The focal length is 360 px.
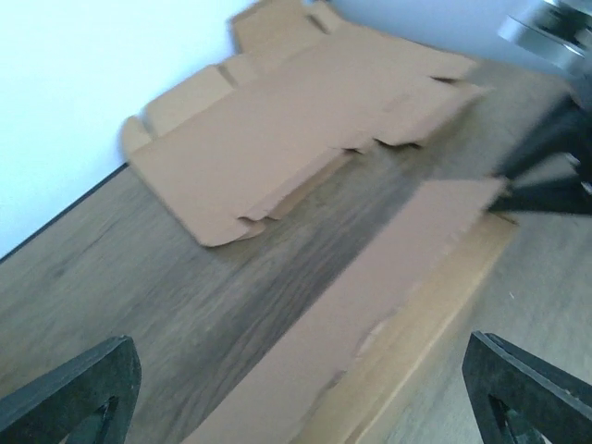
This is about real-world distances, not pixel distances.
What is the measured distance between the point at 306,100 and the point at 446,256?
0.492 m

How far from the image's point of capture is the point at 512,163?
22.0 cm

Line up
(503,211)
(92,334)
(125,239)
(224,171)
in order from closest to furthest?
(503,211) → (92,334) → (125,239) → (224,171)

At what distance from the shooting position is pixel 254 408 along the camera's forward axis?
189 millimetres

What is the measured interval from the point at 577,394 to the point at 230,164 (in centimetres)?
54.8

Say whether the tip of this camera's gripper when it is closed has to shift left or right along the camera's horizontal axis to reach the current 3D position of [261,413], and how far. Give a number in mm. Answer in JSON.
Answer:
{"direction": "left", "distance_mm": 20}

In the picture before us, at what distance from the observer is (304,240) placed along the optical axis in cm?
47.4

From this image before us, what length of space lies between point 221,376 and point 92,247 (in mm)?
280

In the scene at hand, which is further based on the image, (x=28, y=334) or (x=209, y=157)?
(x=209, y=157)

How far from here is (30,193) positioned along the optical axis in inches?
21.24

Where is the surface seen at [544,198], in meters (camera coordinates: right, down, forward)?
(0.153, -0.017, 0.225)

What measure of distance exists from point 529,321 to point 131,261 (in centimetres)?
48.7

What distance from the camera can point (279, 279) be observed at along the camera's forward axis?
445mm

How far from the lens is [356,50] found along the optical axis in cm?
71.5

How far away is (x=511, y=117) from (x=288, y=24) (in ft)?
1.564

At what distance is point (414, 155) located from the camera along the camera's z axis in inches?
21.17

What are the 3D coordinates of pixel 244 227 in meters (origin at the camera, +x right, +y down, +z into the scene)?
(-0.072, 0.002, 0.476)

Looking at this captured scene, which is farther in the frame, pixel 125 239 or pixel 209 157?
pixel 209 157

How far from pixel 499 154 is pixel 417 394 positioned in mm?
358

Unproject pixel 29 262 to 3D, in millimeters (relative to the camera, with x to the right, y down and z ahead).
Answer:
(-388, 53, 513)

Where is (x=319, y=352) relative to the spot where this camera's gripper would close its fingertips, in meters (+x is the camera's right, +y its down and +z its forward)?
(0.010, 0.035, 0.104)

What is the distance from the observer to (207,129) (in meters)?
0.630

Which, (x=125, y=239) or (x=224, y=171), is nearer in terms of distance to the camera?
(x=125, y=239)

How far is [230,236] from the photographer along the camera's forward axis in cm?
46.8

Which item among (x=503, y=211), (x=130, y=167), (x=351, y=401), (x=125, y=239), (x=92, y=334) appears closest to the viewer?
(x=351, y=401)

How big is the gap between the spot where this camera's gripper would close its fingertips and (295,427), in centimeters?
9.8

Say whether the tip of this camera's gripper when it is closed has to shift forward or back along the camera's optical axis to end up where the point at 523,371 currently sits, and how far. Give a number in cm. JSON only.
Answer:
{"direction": "back", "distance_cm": 2.4}
